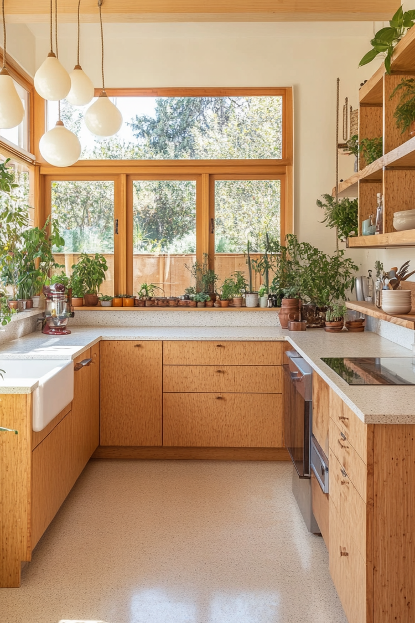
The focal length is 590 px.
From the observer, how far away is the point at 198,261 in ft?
15.9

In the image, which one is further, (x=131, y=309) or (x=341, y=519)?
(x=131, y=309)

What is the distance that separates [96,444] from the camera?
4.13 m

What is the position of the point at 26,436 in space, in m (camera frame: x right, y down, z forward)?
(-0.79, 0.54, 2.55)

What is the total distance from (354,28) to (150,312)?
266 centimetres

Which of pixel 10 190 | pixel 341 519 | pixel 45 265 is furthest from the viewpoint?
pixel 45 265

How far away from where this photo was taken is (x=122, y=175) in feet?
15.8

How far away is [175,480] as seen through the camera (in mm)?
3836

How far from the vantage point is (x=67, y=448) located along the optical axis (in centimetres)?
324

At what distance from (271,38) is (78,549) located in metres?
3.93

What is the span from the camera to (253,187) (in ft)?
15.8

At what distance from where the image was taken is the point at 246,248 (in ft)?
15.8

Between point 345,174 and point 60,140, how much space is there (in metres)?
2.77

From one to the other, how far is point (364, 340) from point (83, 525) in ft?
6.50

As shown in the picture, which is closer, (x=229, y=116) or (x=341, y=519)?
(x=341, y=519)

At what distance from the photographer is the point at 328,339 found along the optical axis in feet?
12.2

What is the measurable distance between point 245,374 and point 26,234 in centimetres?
184

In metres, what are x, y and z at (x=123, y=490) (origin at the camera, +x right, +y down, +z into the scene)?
(-0.53, 1.12, 3.67)

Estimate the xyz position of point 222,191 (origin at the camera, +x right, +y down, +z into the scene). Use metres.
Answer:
(0.12, -0.98, 4.84)

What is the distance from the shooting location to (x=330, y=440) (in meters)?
2.45

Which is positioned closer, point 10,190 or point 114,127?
point 114,127

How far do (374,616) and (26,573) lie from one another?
5.31ft

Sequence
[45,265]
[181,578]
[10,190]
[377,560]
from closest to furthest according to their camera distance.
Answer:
[377,560], [181,578], [10,190], [45,265]
